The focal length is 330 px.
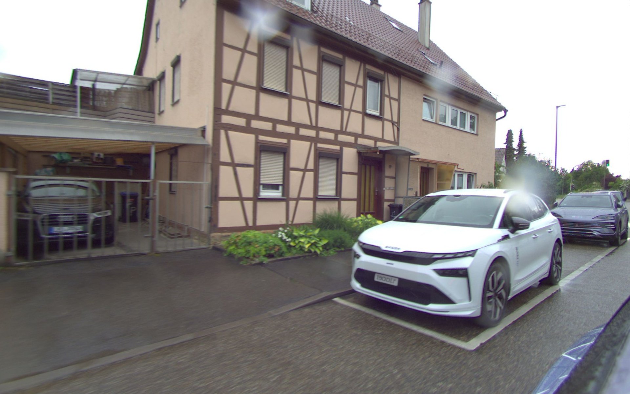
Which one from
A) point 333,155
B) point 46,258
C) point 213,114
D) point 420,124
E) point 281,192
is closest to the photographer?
point 46,258

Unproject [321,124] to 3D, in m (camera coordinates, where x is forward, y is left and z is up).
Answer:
(9.69, -0.30, 1.96)

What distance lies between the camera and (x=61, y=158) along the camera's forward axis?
11.0m

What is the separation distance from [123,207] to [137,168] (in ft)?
8.15

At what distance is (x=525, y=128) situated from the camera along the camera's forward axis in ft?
217

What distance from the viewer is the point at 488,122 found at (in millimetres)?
16179

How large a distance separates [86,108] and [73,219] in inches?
303

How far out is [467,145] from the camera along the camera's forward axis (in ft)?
49.1

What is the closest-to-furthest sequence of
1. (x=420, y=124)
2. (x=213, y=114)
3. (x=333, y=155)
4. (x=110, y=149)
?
(x=213, y=114) → (x=333, y=155) → (x=110, y=149) → (x=420, y=124)

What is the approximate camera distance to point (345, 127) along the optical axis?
10251 millimetres

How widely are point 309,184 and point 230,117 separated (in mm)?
2893

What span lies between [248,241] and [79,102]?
8619 millimetres

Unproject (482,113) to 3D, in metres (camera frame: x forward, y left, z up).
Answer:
(15.68, -8.24, 3.70)

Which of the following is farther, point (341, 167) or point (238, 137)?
point (341, 167)

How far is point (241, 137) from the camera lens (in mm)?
8130

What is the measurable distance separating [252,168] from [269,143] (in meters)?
0.81

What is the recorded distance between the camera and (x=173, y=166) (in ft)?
34.0

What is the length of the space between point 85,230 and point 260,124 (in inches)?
176

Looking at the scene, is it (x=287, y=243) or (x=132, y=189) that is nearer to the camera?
(x=287, y=243)

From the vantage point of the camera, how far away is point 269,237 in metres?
6.78

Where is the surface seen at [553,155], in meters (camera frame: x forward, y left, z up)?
(21.29, -15.88, 2.36)

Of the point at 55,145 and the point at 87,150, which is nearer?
the point at 55,145

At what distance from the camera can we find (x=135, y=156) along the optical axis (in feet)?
43.7
